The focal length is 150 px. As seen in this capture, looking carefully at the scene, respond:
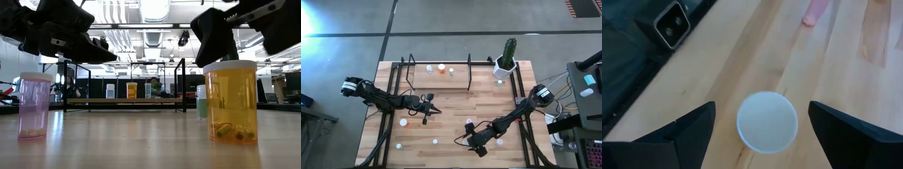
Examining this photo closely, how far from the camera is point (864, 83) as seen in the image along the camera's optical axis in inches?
7.98

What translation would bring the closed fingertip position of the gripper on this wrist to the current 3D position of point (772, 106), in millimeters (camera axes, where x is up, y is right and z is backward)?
(2, 5, -1)

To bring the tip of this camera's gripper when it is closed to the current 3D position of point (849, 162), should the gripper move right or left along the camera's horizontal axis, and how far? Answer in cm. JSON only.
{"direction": "right", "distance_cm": 3.6}

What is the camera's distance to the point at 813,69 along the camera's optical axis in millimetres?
205

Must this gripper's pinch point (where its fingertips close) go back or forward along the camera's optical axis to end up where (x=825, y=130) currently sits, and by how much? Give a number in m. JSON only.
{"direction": "back", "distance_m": 0.020}

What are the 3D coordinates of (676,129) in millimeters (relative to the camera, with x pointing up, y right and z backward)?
(-19, -32, -65)

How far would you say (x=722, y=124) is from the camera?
16.9 cm

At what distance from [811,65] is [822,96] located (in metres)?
0.045

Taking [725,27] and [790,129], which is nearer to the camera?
[790,129]

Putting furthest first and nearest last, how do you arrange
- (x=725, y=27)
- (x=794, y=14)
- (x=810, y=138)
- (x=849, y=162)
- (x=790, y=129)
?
(x=794, y=14) → (x=725, y=27) → (x=810, y=138) → (x=790, y=129) → (x=849, y=162)

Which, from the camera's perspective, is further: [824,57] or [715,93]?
[824,57]

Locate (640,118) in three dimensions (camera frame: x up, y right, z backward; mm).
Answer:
(-37, -120, -165)

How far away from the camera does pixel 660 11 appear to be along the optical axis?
155mm

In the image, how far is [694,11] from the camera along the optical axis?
9.02 inches

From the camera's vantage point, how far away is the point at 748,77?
19.4 cm

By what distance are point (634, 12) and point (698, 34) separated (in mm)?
101

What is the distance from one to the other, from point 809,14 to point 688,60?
0.199 m

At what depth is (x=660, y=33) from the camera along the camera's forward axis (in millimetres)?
163

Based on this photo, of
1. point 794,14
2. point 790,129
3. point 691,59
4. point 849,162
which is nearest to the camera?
point 849,162

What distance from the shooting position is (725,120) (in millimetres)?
171

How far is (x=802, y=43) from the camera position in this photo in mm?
221

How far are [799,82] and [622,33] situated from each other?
24.6 cm

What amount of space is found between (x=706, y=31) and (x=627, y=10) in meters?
0.122

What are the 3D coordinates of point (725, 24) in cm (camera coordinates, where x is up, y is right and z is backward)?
(8.9, -3.8, -22.5)

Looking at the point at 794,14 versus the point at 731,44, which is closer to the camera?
the point at 731,44

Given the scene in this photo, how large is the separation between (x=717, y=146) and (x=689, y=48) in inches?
5.15

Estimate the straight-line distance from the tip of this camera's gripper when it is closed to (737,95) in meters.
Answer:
0.079
